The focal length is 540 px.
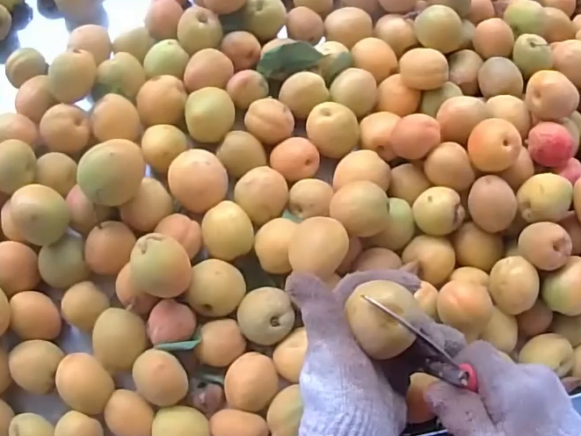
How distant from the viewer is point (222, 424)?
0.383 meters

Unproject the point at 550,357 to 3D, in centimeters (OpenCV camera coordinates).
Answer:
(21.0, 11.7, 39.8)

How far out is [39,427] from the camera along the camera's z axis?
0.361 meters

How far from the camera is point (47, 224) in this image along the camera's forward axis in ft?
1.278

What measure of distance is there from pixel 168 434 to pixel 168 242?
145 mm

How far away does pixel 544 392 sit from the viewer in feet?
0.952

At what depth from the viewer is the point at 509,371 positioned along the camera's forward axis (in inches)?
11.76

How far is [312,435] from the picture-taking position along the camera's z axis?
0.996 ft

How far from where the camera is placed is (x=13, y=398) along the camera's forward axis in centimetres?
41.0

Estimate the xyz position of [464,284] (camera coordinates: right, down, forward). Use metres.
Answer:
(0.130, 0.051, 0.392)

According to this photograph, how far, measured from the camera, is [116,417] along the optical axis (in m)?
0.378

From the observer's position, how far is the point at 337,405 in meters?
0.297

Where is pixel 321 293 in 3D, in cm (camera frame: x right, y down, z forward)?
(1.8, 4.5, 31.8)
